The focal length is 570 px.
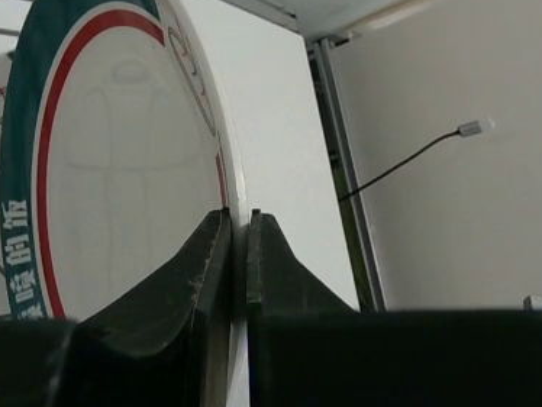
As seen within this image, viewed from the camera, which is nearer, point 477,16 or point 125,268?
point 125,268

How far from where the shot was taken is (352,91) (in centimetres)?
104.9

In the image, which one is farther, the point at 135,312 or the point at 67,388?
the point at 135,312

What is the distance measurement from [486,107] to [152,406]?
37.50 inches

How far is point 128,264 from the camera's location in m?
0.204

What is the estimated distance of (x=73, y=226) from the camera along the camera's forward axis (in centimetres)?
22.6

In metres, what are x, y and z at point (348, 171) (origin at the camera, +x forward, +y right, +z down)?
(1.042, 0.142, -0.060)

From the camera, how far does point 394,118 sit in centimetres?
100.5

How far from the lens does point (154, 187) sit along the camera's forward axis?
0.190m

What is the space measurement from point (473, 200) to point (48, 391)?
964 mm

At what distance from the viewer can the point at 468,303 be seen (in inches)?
37.07

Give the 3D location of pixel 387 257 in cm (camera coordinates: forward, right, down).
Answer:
(101.7, 20.6, 9.3)

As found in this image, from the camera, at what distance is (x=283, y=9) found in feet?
2.893

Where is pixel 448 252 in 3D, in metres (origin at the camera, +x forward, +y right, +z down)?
(0.958, 0.295, 0.081)

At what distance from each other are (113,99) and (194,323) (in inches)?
5.64

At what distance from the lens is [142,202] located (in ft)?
0.640

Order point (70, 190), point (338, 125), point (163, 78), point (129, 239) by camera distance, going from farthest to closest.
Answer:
point (338, 125), point (70, 190), point (129, 239), point (163, 78)

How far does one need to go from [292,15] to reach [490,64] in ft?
1.095

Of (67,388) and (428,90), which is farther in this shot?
(428,90)

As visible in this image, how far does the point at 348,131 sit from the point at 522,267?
376 millimetres

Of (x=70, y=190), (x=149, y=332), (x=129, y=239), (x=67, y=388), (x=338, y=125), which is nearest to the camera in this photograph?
(x=67, y=388)

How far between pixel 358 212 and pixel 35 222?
83.4 cm

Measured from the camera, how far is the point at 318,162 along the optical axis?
80.4 centimetres
